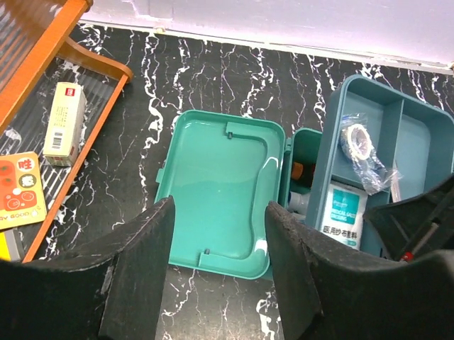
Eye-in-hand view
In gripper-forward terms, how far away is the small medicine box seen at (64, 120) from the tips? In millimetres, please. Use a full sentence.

The forward offset of the small medicine box seen at (64, 120) from the gripper's fingertips along the tool axis is 223 mm.

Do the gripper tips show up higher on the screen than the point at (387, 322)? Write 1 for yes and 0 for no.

1.

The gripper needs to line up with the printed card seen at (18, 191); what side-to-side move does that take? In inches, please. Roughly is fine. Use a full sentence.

The left-right offset of the printed card seen at (18, 191) with respect to the end effector is 11 in to the left.

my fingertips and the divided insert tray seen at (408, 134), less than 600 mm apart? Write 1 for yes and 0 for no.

1

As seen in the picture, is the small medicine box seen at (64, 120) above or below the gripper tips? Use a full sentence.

The small medicine box seen at (64, 120) appears above the gripper tips in the picture.

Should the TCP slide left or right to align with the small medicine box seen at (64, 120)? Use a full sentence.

To reach the small medicine box seen at (64, 120), the hand has to go left.

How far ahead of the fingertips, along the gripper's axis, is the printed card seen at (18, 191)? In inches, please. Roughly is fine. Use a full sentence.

Depth-wise, along the approach, the printed card seen at (18, 191) lies in front of the fingers by 6 in.

